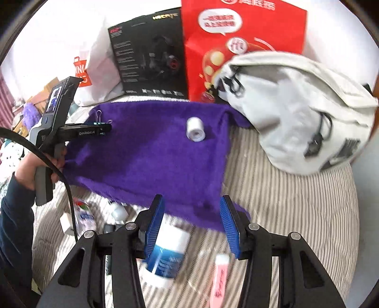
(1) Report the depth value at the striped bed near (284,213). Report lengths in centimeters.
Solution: Around 17.5 centimeters.
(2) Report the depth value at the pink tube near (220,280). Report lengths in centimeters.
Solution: Around 12.6 centimeters.
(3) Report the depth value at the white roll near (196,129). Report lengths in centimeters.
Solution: Around 23.7 centimeters.
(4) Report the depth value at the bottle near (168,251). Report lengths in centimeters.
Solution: Around 13.2 centimeters.
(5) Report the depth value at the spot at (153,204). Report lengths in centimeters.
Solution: Around 9.9 centimeters.
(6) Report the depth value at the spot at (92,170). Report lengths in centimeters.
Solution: Around 23.0 centimeters.
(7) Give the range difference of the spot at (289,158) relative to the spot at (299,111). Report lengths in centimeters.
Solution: About 4.7 centimeters.
